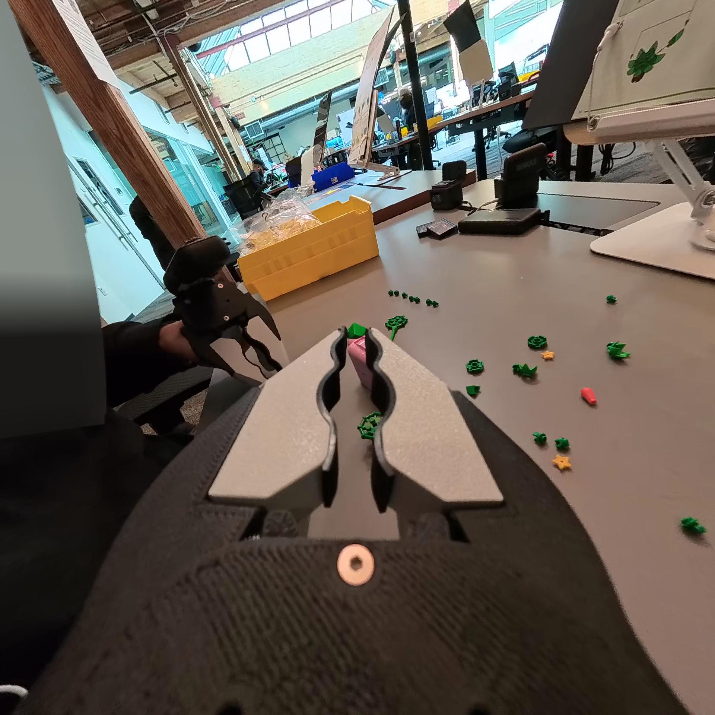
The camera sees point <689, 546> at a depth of 147 millimeters.
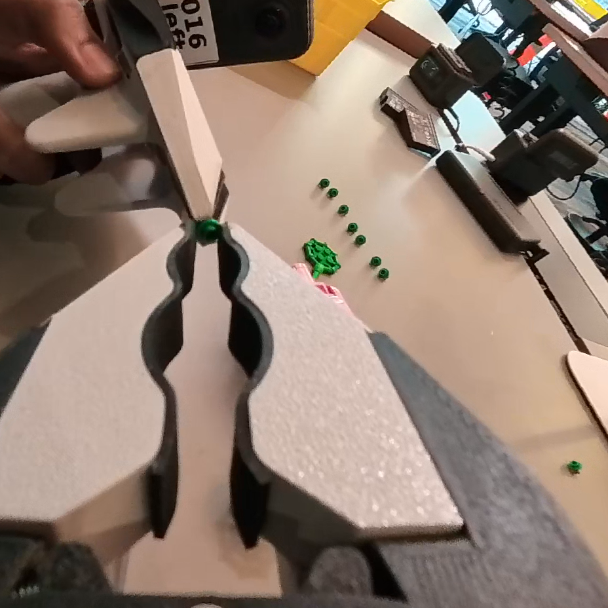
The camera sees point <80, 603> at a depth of 51 millimeters.
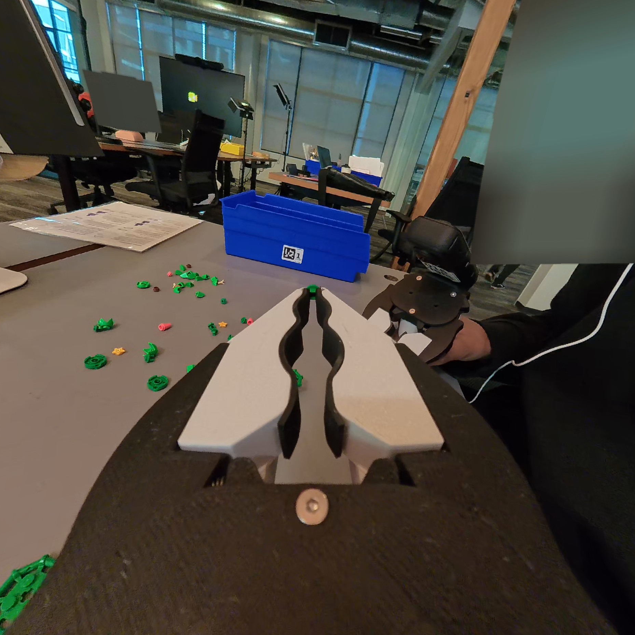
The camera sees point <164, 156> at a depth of 2192 millimeters.
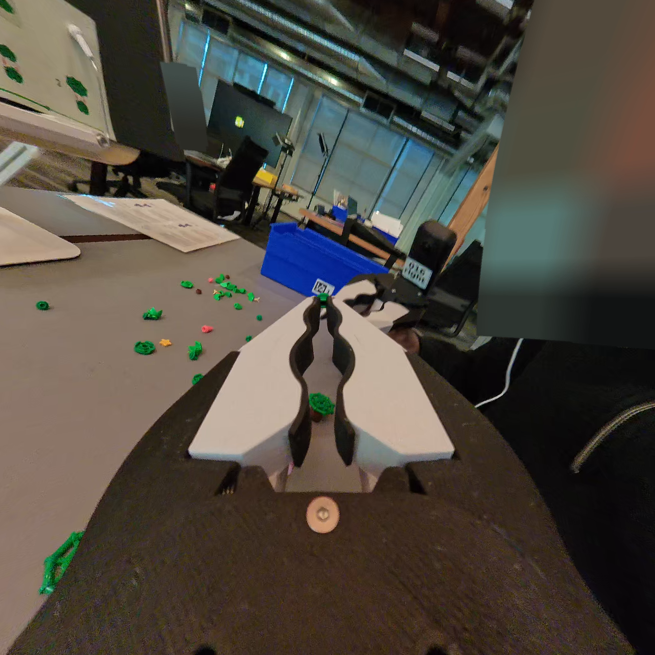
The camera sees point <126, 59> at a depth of 305 millimeters.
